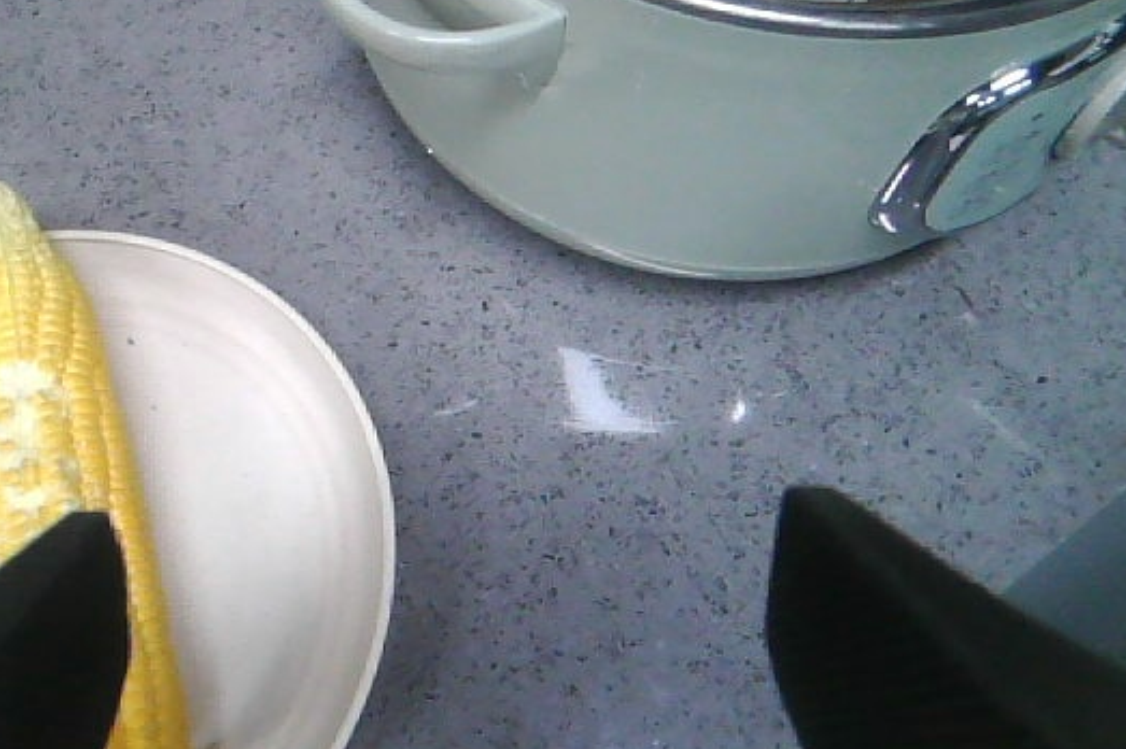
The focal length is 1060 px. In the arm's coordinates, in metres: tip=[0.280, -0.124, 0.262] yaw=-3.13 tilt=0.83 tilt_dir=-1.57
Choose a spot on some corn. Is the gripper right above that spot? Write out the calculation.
Corn: pixel (33, 448)
Going straight down, the gripper lands at: (420, 710)
Gap right in the picture ~ -0.100 m
Gap up in the picture ~ 0.058 m
Picture right, in the arm's axes = (cos(yaw), sin(yaw)) = (cos(-3.13), sin(-3.13)) = (-1.000, -0.012)
Picture up, in the arm's axes = (-sin(yaw), cos(yaw)) = (0.012, -1.000)
Move = gap right * picture right + gap up * picture up = -0.100 * (-1.000, -0.012) + 0.058 * (0.012, -1.000) = (0.101, -0.057) m
Goal = tip + move = (0.280, -0.124) + (0.101, -0.057) = (0.381, -0.181) m
Length of the move = sqrt(0.101**2 + (-0.057)**2) = 0.116 m
Lined up (within 0.02 m)? 0.116 >= 0.02, so no
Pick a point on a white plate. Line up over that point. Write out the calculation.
White plate: pixel (259, 453)
Going straight down, the gripper lands at: (420, 710)
Gap right in the picture ~ -0.049 m
Gap up in the picture ~ 0.071 m
Picture right, in the arm's axes = (cos(yaw), sin(yaw)) = (cos(-3.13), sin(-3.13)) = (-1.000, -0.012)
Picture up, in the arm's axes = (-sin(yaw), cos(yaw)) = (0.012, -1.000)
Move = gap right * picture right + gap up * picture up = -0.049 * (-1.000, -0.012) + 0.071 * (0.012, -1.000) = (0.050, -0.070) m
Goal = tip + move = (0.280, -0.124) + (0.050, -0.070) = (0.330, -0.194) m
Length of the move = sqrt(0.050**2 + (-0.070)**2) = 0.086 m
Lined up before moving (within 0.02 m)? 0.086 >= 0.02, so no
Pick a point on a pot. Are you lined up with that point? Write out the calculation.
Pot: pixel (819, 97)
Going straight down, the gripper lands at: (420, 710)
Gap right in the picture ~ 0.089 m
Gap up in the picture ~ 0.127 m
Picture right, in the arm's axes = (cos(yaw), sin(yaw)) = (cos(-3.13), sin(-3.13)) = (-1.000, -0.012)
Picture up, in the arm's axes = (-sin(yaw), cos(yaw)) = (0.012, -1.000)
Move = gap right * picture right + gap up * picture up = 0.089 * (-1.000, -0.012) + 0.127 * (0.012, -1.000) = (-0.087, -0.128) m
Goal = tip + move = (0.280, -0.124) + (-0.087, -0.128) = (0.193, -0.252) m
Length of the move = sqrt((-0.087)**2 + (-0.128)**2) = 0.155 m
Lined up (within 0.02 m)? 0.155 >= 0.02, so no
